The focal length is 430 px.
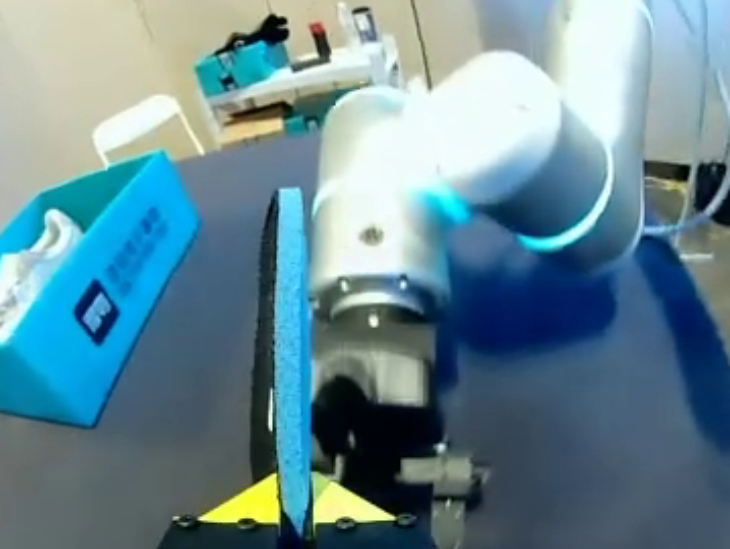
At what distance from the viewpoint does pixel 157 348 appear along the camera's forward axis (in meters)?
0.440

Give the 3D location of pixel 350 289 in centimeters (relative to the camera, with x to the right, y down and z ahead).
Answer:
(-0.8, 0.9, 24.9)

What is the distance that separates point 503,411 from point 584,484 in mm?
91

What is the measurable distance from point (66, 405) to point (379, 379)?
342 millimetres

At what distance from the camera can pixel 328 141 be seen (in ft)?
1.075

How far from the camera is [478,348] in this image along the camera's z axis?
1.217 ft

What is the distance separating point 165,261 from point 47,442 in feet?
0.932

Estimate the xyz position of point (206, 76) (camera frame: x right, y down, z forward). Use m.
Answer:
(-0.615, -0.828, 1.542)

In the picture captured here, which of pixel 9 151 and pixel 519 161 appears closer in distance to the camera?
pixel 519 161

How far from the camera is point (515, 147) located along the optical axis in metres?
0.219

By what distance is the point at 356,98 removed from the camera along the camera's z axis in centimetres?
33.4

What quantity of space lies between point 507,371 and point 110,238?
0.435 metres

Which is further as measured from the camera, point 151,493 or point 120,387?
point 120,387

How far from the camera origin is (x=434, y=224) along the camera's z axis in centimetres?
28.3

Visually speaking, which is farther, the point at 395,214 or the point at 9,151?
the point at 9,151

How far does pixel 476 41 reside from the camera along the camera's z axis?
170.9cm

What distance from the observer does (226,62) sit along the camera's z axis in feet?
4.930

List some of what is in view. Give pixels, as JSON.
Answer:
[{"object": "blue insole", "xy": [287, 324]}]
